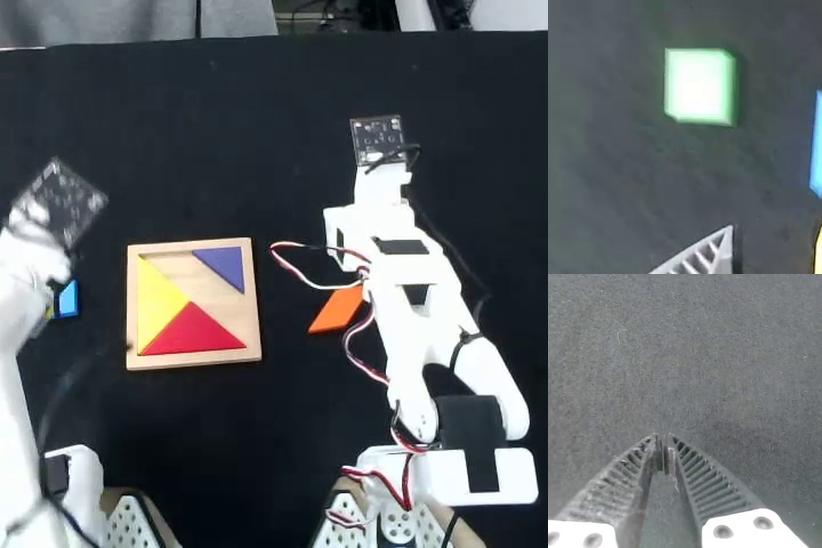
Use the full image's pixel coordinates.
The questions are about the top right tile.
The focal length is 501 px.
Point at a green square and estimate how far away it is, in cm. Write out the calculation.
Location: (699, 85)
Opposite edges: (700, 49), (700, 123)
Span in the image = 123 - 49 = 74 px
Physical span: about 4.1 cm
Distance from the camera = focal length * physical span / span in the image = 501 * 4.1 / 74 = 27.8 cm
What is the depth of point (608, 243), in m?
0.31
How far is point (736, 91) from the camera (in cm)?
27.2
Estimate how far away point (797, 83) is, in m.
0.26
